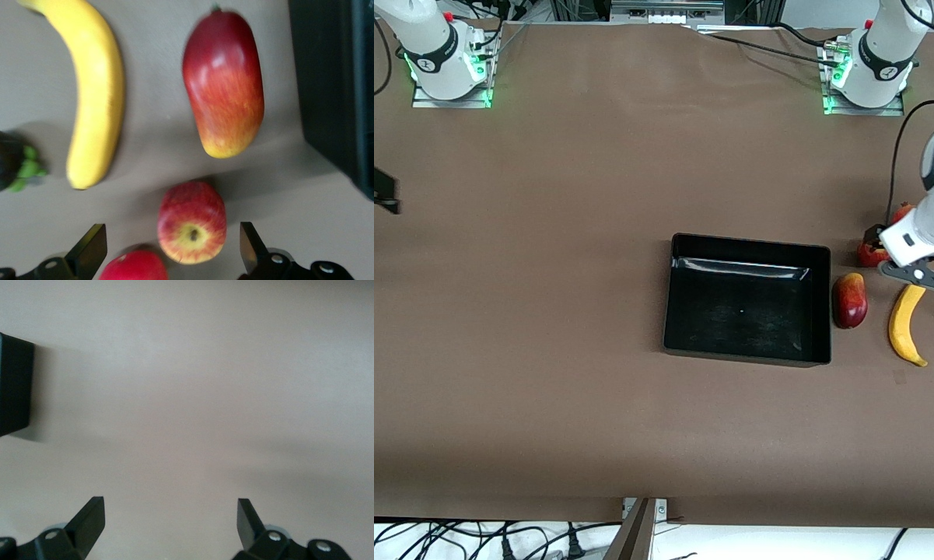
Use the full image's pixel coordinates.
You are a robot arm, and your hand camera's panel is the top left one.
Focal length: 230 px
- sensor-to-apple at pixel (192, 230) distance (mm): 198
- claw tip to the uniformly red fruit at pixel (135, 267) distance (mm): 108
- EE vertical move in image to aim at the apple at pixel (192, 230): down
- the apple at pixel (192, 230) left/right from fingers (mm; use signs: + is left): -13
